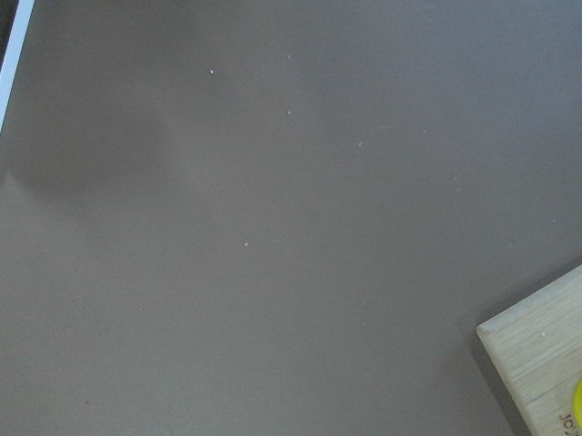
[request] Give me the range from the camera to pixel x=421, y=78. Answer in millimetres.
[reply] approx. 331 millimetres
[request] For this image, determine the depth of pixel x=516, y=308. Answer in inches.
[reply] approx. 12.7 inches
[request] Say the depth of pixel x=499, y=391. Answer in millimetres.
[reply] approx. 331 millimetres
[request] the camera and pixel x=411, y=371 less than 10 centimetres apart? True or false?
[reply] false
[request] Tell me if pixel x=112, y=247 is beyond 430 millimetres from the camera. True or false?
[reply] false
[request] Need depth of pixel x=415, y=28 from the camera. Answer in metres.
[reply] approx. 0.331 metres
